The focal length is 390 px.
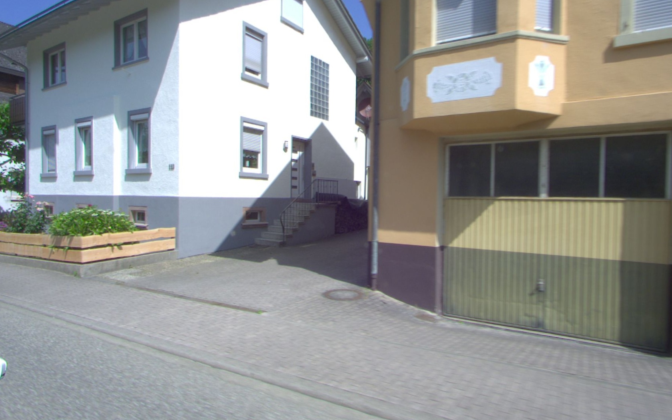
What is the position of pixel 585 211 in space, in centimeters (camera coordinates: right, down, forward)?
(360, 2, 550)

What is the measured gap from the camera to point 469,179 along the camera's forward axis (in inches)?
251

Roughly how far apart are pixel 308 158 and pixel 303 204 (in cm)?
223

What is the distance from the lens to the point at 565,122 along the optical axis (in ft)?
17.5

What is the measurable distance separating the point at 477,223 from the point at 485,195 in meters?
0.46

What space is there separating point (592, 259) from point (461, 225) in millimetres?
1916

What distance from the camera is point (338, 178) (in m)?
16.9

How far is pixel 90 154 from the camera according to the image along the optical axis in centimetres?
1365

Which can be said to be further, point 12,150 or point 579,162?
point 12,150

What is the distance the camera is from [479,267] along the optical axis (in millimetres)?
6291

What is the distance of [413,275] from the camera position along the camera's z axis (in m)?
6.68

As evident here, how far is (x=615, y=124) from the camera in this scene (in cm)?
505

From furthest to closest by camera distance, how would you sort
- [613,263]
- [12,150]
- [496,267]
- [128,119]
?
[12,150], [128,119], [496,267], [613,263]

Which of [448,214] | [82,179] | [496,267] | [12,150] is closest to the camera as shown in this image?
[496,267]

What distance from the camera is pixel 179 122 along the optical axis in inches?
421

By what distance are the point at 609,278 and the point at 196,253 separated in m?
9.61

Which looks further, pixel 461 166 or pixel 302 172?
pixel 302 172

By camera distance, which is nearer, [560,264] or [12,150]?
[560,264]

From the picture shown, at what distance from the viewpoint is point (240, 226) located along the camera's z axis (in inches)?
489

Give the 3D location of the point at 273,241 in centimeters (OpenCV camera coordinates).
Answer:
(-194, 94, 1246)

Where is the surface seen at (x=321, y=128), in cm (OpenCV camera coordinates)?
(-57, -313, 1580)

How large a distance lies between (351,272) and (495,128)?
14.1ft

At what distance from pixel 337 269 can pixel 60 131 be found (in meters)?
11.8
